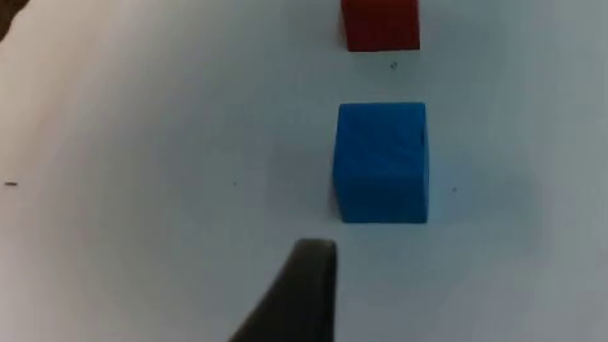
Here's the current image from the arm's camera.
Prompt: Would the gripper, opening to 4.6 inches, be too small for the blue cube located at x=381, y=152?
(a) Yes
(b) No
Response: b

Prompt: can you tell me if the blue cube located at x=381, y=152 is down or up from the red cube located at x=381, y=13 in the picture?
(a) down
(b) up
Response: a

